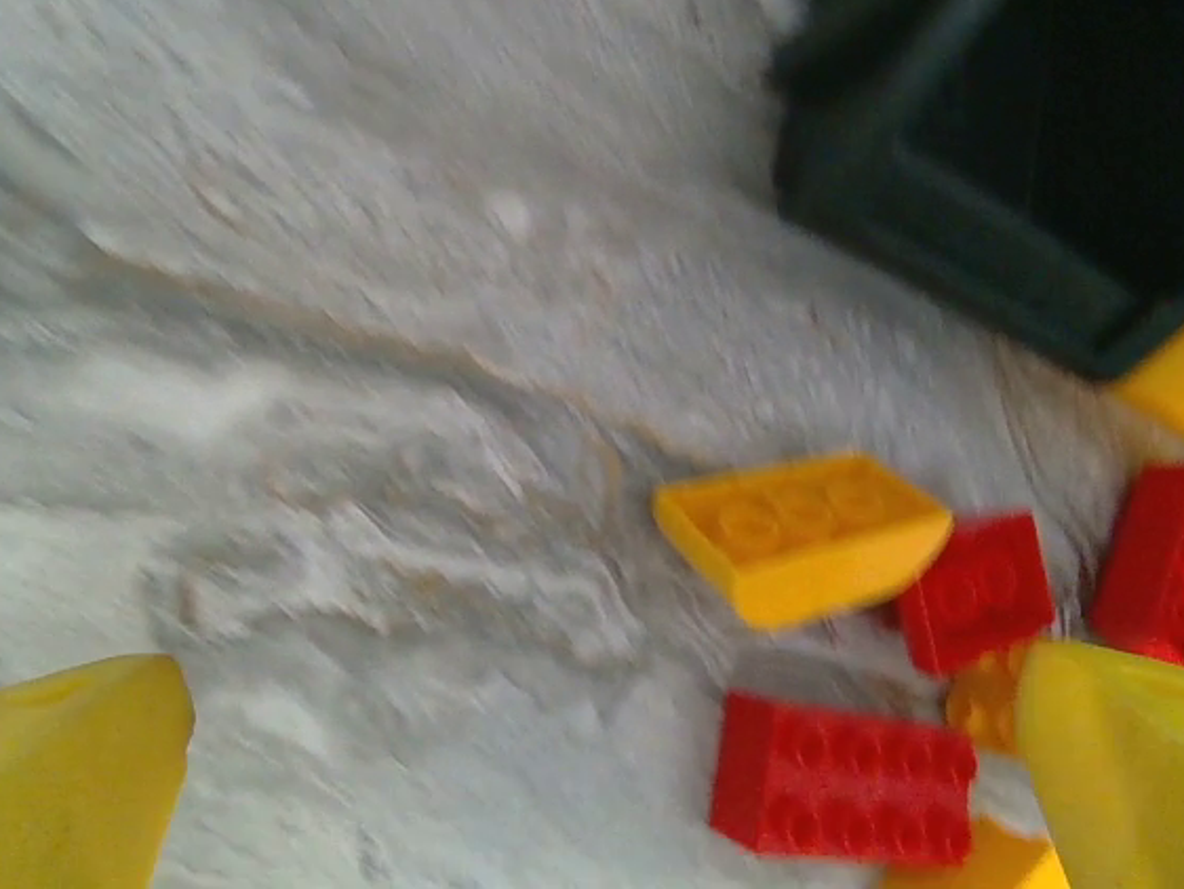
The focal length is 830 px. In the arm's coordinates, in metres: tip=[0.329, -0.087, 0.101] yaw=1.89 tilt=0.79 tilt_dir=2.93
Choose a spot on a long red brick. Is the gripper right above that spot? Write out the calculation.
Long red brick: pixel (843, 780)
Where the gripper would land: (406, 636)
Gap right in the picture ≈ 0.098 m
Gap up in the picture ≈ -0.034 m
Picture right, in the arm's axes = (cos(yaw), sin(yaw)) = (cos(1.89), sin(1.89)) = (-0.314, 0.949)
Picture up, in the arm's axes = (-sin(yaw), cos(yaw)) = (-0.949, -0.314)
Move = gap right × picture right + gap up × picture up = 0.098 × (-0.314, 0.949) + (-0.034) × (-0.949, -0.314) = (0.001, 0.104) m
Target = tip + move = (0.329, -0.087) + (0.001, 0.104) = (0.330, 0.017) m
Length of the move = √(0.001² + 0.104²) = 0.104 m
Lined up (within 0.02 m)? 0.104 ≥ 0.02, so no
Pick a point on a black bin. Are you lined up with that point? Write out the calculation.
Black bin: pixel (1039, 110)
Where the gripper would land: (406, 636)
Gap right in the picture ≈ 0.196 m
Gap up in the picture ≈ 0.161 m
Picture right, in the arm's axes = (cos(yaw), sin(yaw)) = (cos(1.89), sin(1.89)) = (-0.314, 0.949)
Picture up, in the arm's axes = (-sin(yaw), cos(yaw)) = (-0.949, -0.314)
Move = gap right × picture right + gap up × picture up = 0.196 × (-0.314, 0.949) + 0.161 × (-0.949, -0.314) = (-0.214, 0.135) m
Target = tip + move = (0.329, -0.087) + (-0.214, 0.135) = (0.115, 0.048) m
Length of the move = √((-0.214)² + 0.135²) = 0.253 m
Lined up (within 0.02 m)? 0.253 ≥ 0.02, so no
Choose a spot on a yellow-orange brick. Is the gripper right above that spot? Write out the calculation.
Yellow-orange brick: pixel (803, 536)
Where the gripper would land: (406, 636)
Gap right in the picture ≈ 0.081 m
Gap up in the picture ≈ 0.021 m
Picture right, in the arm's axes = (cos(yaw), sin(yaw)) = (cos(1.89), sin(1.89)) = (-0.314, 0.949)
Picture up, in the arm's axes = (-sin(yaw), cos(yaw)) = (-0.949, -0.314)
Move = gap right × picture right + gap up × picture up = 0.081 × (-0.314, 0.949) + 0.021 × (-0.949, -0.314) = (-0.045, 0.070) m
Target = tip + move = (0.329, -0.087) + (-0.045, 0.070) = (0.284, -0.017) m
Length of the move = √((-0.045)² + 0.070²) = 0.083 m
Lined up (within 0.02 m)? 0.083 ≥ 0.02, so no
